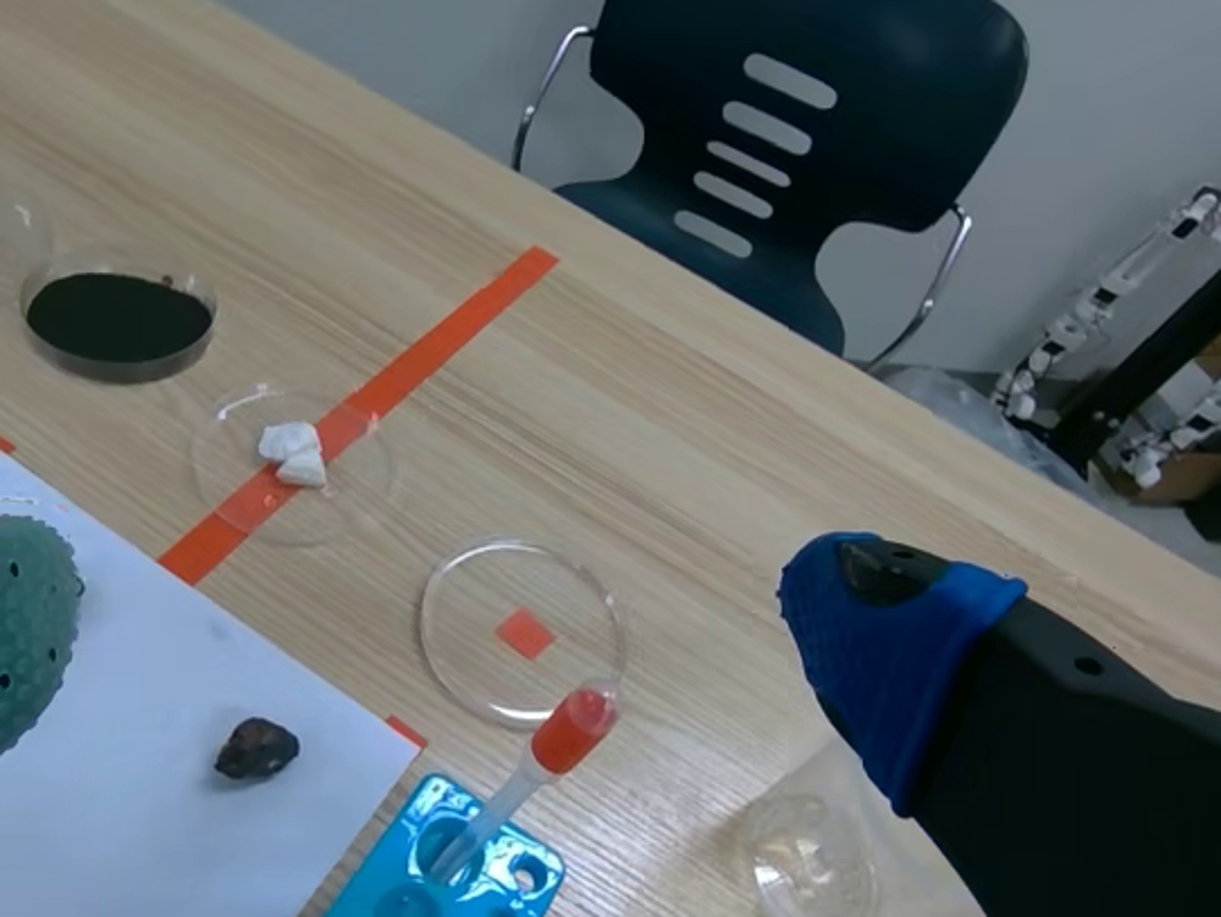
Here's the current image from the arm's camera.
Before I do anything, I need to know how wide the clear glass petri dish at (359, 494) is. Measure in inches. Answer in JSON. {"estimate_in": 3.6}
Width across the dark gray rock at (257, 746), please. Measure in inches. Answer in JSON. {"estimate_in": 0.9}
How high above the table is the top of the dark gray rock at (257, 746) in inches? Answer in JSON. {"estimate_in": 0.9}
